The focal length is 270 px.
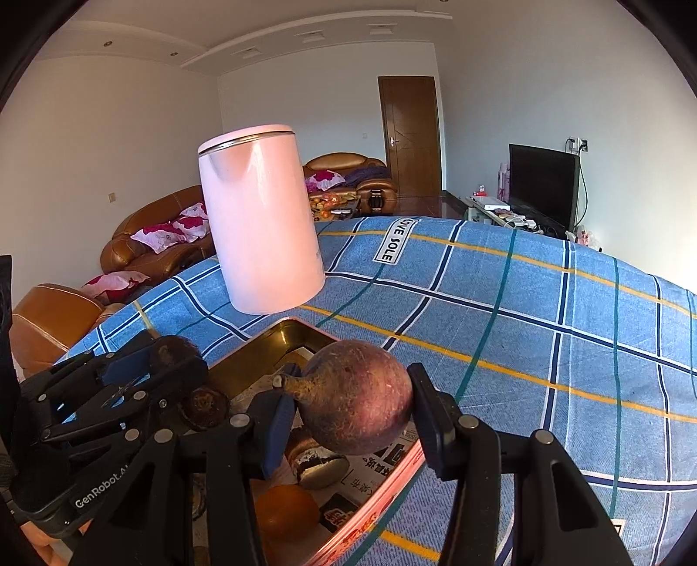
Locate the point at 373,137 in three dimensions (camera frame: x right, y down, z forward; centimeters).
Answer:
(34.3, -250.0, 358.1)

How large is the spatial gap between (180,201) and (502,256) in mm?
3167

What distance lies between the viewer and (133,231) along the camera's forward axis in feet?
5.68

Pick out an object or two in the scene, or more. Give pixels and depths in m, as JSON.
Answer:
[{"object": "larger reddish-brown round fruit", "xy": [357, 407], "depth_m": 0.086}]

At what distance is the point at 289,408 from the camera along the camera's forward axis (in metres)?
0.09

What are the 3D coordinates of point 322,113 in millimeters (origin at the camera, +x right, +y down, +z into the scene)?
(-455, -2856, 3372)

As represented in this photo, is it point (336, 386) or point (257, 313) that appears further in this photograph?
point (257, 313)

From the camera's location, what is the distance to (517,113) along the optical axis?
147.2 centimetres

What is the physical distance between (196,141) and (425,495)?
433.8cm

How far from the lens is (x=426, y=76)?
297.9cm

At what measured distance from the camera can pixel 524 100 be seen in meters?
1.30

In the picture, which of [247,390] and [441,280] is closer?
[247,390]

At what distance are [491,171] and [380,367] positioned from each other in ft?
9.73

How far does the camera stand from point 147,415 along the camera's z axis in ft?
0.28

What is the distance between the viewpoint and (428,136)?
356.1cm

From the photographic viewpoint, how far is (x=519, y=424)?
0.15 m

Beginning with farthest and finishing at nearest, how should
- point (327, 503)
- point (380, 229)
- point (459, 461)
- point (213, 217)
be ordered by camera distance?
point (380, 229) > point (213, 217) > point (327, 503) > point (459, 461)

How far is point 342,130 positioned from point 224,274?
4.10 m
